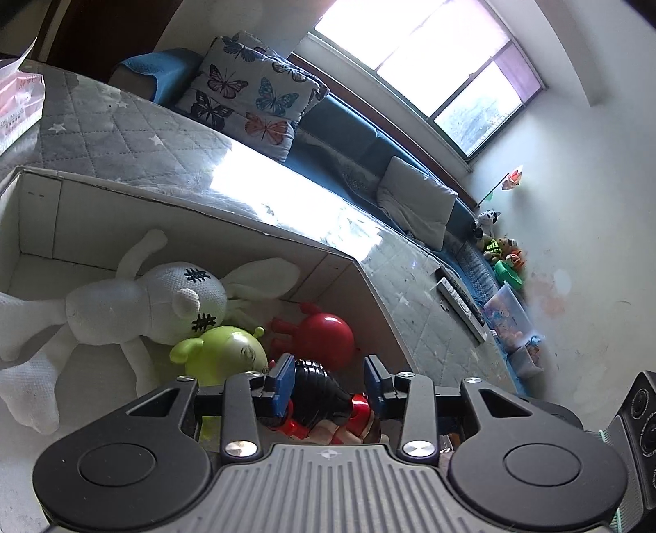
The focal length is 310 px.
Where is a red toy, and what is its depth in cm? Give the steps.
Position in the image: (328, 334)
Opposite edges: (270, 322), (355, 347)
Size in the image = √((355 - 270)² + (347 - 322)²) = 89 px
True size ≈ 6.8 cm
Distance from the camera = focal length · true size / size in the image = 310 · 6.8 / 89 = 23.7 cm
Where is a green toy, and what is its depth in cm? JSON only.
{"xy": [230, 355], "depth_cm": 15.1}
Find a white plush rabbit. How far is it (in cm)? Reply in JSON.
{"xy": [140, 304], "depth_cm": 14.2}
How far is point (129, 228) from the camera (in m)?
0.160
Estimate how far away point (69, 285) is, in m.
0.145
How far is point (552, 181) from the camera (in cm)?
194.2
